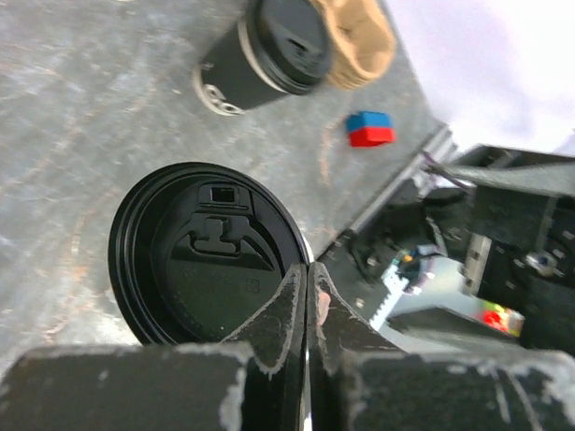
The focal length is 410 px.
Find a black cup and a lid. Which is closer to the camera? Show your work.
Black cup: at (265, 63), depth ~ 31.3 cm
Lid: at (208, 243), depth ~ 16.7 cm
Comparison: 16.7 < 31.3
Closer to the camera: lid
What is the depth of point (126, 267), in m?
0.17
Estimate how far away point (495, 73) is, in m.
0.69
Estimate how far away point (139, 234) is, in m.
0.17
